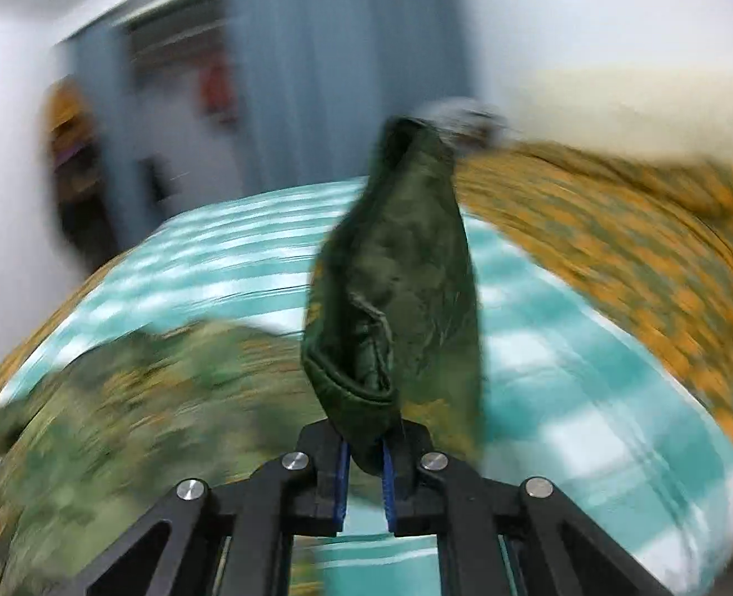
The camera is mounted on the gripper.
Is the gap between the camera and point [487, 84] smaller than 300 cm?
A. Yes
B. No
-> A
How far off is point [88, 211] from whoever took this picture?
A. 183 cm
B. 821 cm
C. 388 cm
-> A
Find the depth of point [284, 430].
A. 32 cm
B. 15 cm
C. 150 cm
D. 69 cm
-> A
